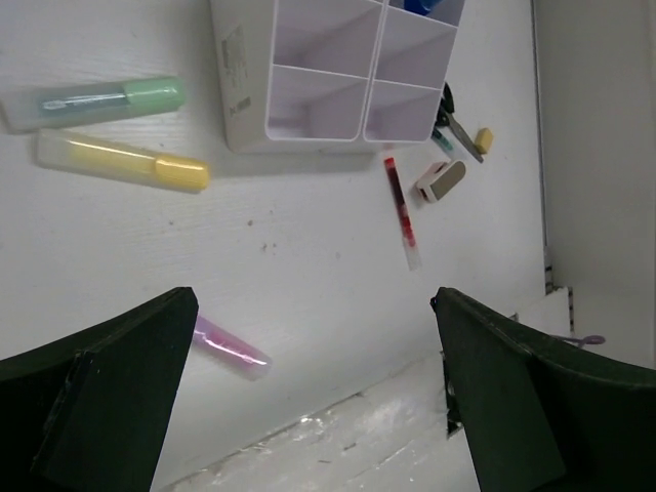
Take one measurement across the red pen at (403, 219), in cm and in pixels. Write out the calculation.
True size: about 14.2 cm
Endpoints: (389, 157), (415, 268)
Size in pixels = sqrt((415 - 389)^2 + (268 - 157)^2) = 114 px
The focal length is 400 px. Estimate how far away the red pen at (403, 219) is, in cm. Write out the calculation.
Depth = focal length * true size / size in pixels = 400 * 14.2 / 114 = 49.8 cm
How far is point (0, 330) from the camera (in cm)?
26.2
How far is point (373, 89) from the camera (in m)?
0.359
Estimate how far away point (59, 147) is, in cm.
27.2
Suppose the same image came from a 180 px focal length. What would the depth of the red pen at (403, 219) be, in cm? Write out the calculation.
Depth = focal length * true size / size in pixels = 180 * 14.2 / 114 = 22.4 cm
